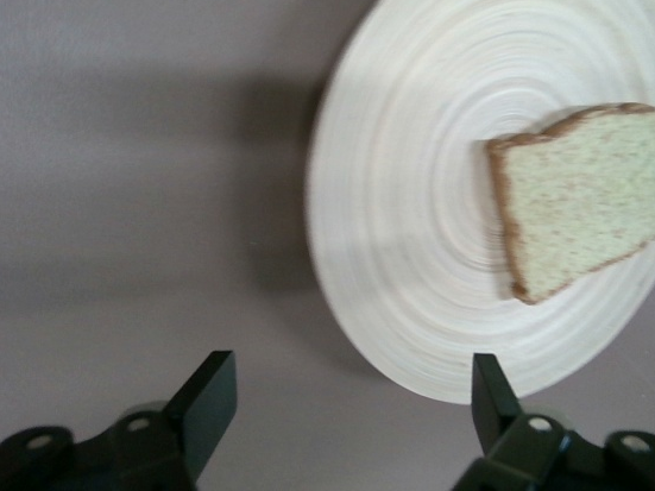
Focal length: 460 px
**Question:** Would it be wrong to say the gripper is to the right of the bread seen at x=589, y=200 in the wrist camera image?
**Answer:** yes

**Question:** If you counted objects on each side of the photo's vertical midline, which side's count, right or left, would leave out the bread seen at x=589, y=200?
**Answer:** left

